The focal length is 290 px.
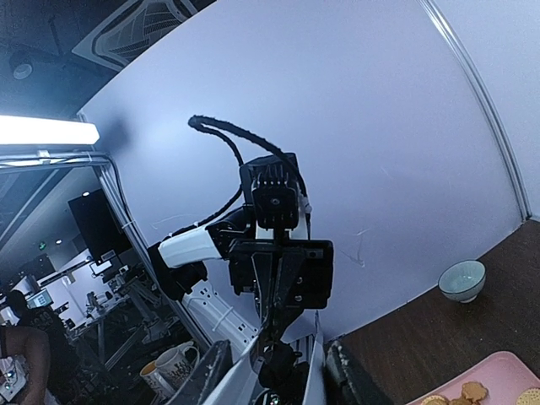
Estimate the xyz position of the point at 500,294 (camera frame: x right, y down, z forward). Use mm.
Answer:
(472, 195, 445)

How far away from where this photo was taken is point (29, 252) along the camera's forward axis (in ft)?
10.670

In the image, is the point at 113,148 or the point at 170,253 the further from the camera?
the point at 113,148

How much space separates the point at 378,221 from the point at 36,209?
4.607 metres

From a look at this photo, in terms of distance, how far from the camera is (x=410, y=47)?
60.2cm

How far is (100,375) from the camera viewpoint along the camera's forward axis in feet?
7.715

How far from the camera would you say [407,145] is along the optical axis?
0.640m

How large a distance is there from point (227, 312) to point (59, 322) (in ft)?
10.265

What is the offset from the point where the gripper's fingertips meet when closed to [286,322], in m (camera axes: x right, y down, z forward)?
(0.009, 0.049, 0.135)

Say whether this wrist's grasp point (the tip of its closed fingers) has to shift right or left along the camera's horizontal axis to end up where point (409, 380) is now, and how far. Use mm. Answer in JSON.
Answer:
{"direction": "right", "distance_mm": 245}

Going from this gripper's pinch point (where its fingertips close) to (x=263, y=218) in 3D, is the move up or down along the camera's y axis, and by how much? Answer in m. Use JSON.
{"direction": "up", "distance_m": 0.039}

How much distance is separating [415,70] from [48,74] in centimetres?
253.4

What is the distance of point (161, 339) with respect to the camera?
3.958ft

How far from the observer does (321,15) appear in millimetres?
615

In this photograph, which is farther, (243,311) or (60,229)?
(60,229)

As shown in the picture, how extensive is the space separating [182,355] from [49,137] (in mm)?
682

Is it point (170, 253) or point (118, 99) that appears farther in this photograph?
point (118, 99)

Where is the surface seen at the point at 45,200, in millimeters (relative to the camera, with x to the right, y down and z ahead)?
(-3320, 1, 3249)

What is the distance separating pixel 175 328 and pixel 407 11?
4.889 ft

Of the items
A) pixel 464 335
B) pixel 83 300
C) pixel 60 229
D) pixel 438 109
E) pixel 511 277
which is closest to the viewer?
pixel 464 335

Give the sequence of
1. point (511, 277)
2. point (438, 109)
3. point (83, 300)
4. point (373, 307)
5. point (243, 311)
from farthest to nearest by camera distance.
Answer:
point (83, 300) > point (243, 311) > point (373, 307) > point (438, 109) > point (511, 277)

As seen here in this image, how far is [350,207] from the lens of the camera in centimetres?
67.8

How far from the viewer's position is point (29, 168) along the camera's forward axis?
1.417ft

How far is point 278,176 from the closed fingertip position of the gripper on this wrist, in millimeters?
150

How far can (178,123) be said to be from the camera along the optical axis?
2.277 feet

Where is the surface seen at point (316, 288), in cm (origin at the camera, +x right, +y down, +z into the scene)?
(4.2, 8.8, 27.3)

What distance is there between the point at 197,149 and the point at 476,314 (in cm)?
74.3
